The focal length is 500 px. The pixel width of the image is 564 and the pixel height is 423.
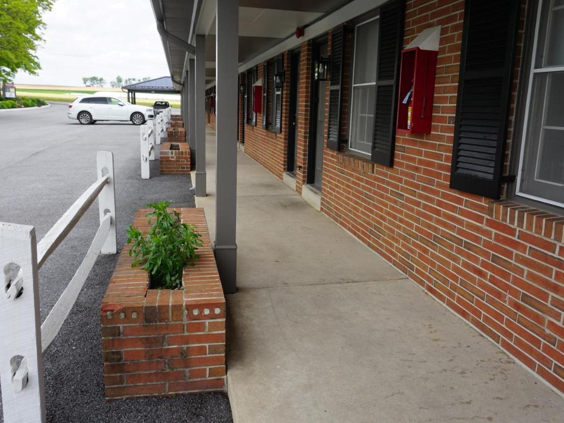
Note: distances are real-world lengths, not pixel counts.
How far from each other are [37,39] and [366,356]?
41.5 m

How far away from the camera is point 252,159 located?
1293 centimetres

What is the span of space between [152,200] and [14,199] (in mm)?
2039

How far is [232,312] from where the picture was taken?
141 inches

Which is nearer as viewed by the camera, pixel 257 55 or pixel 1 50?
pixel 257 55

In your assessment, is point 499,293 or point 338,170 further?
point 338,170

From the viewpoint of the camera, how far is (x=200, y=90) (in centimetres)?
820

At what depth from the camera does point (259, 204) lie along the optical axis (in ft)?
24.1

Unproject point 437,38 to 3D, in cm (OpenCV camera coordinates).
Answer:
(119, -132, 378)

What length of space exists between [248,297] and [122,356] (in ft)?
4.59

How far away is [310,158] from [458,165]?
4.49 m

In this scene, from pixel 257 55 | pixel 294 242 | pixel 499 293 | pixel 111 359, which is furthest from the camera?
pixel 257 55

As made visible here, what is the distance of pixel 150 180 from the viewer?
377 inches

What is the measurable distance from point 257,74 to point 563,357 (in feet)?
36.4

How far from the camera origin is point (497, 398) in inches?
102

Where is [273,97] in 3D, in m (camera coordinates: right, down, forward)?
(-0.19, -2.42, 10.51)

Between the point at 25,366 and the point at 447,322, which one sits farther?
the point at 447,322

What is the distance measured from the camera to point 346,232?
5.81m

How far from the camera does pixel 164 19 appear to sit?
7.63 m

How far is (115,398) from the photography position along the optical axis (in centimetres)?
264

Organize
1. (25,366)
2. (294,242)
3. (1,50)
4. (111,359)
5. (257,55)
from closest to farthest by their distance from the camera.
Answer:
1. (25,366)
2. (111,359)
3. (294,242)
4. (257,55)
5. (1,50)

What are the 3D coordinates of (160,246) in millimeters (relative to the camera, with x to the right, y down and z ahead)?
(-772, 221, 3173)

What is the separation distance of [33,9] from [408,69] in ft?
130
